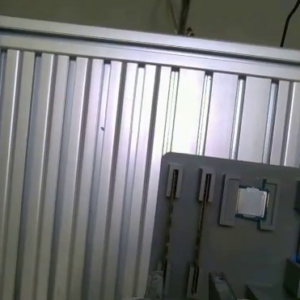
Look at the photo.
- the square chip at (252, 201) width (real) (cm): 3
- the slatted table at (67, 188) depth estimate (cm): 37
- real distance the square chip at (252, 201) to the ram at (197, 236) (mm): 74
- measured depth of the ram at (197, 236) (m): 0.37
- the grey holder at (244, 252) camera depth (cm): 37
